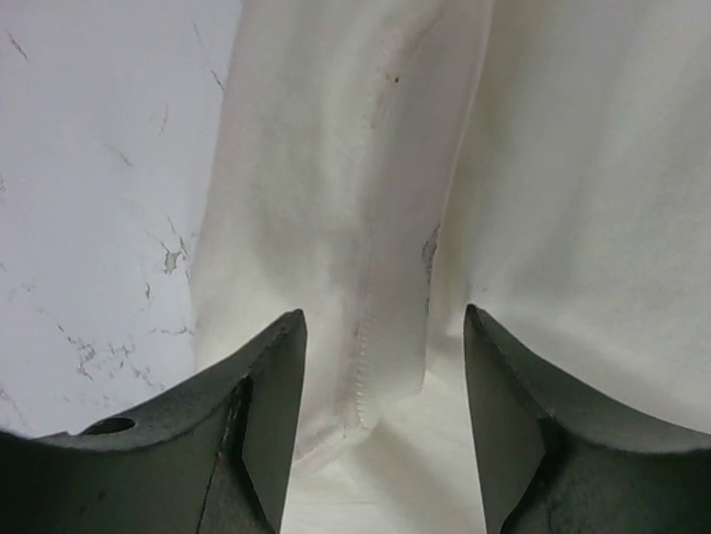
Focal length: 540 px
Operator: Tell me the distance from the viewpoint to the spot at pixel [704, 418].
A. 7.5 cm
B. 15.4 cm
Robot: B.
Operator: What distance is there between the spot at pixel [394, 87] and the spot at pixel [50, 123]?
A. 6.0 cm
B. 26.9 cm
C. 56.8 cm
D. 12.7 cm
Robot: D.
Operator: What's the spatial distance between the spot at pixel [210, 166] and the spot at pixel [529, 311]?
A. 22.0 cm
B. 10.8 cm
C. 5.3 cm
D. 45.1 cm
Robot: B.
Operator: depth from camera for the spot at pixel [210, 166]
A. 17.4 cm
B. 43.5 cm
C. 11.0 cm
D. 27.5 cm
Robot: A.
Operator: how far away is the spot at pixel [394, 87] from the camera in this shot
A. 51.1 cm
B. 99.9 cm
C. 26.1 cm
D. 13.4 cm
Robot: D.
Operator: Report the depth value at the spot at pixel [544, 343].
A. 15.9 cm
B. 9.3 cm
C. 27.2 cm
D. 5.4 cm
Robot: A.
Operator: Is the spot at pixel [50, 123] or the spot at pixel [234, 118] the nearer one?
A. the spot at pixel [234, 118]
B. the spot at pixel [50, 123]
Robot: A.
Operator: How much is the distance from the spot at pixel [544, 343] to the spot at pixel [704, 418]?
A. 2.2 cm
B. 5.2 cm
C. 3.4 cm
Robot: B.
